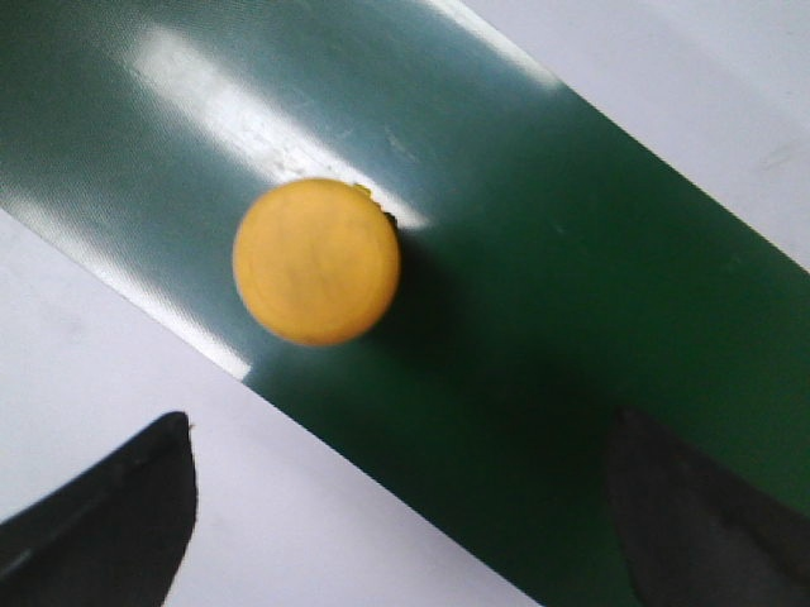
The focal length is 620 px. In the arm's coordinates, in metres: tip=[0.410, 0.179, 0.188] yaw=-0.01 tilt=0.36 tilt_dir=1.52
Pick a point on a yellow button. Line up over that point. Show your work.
Yellow button: pixel (317, 247)
Where the gripper would land: (410, 380)
Offset right in the picture ≈ -0.019 m
Offset up in the picture ≈ 0.041 m
Picture right, in the arm's axes = (cos(yaw), sin(yaw)) = (cos(-0.01), sin(-0.01)) = (1.000, -0.010)
Picture up, in the arm's axes = (-sin(yaw), cos(yaw)) = (0.010, 1.000)
Move = offset right × picture right + offset up × picture up = -0.019 × (1.000, -0.010) + 0.041 × (0.010, 1.000) = (-0.019, 0.041) m
New position = tip + move = (0.410, 0.179) + (-0.019, 0.041) = (0.391, 0.220) m
Length of the move = √((-0.019)² + 0.041²) = 0.045 m
Already lined up (within 0.02 m)? 0.045 ≥ 0.02, so no
